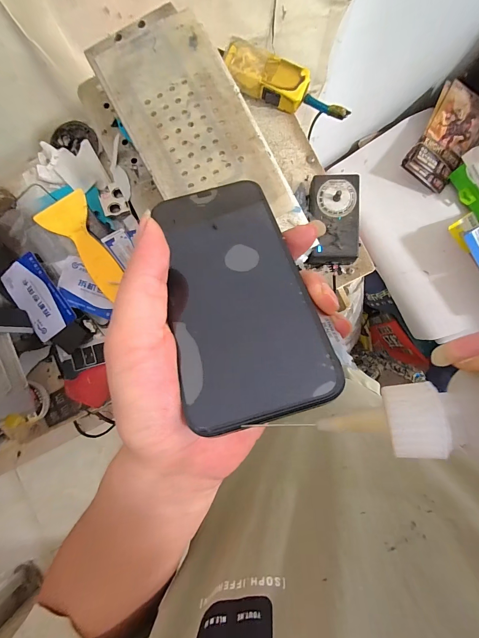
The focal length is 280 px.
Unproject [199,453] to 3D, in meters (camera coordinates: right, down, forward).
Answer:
(-0.019, 0.065, 0.134)

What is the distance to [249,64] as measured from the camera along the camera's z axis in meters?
0.319

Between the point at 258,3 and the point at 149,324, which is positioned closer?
the point at 149,324

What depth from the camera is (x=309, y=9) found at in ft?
1.340

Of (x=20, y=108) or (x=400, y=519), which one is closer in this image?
(x=400, y=519)

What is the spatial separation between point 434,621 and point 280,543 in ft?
0.308

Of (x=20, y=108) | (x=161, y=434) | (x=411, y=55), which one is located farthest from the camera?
(x=411, y=55)

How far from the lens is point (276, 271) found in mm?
149

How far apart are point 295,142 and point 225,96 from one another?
15.6 cm

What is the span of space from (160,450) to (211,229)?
0.119m

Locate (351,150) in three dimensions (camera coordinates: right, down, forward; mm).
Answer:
(313, -465, 796)

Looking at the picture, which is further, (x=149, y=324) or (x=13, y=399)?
(x=13, y=399)

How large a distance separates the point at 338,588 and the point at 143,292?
0.683 feet

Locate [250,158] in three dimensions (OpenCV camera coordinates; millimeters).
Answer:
(8, -114, 209)

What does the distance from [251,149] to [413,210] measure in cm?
73.0

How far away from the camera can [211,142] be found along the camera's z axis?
8.33 inches

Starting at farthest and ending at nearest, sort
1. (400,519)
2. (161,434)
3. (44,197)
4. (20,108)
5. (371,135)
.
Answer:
1. (371,135)
2. (20,108)
3. (44,197)
4. (400,519)
5. (161,434)

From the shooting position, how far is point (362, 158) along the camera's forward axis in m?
0.787

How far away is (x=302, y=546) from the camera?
0.193 m

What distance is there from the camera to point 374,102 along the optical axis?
0.698 metres

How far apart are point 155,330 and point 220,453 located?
6.9 centimetres

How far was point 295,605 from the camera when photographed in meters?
0.164

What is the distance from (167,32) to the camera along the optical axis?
0.221m
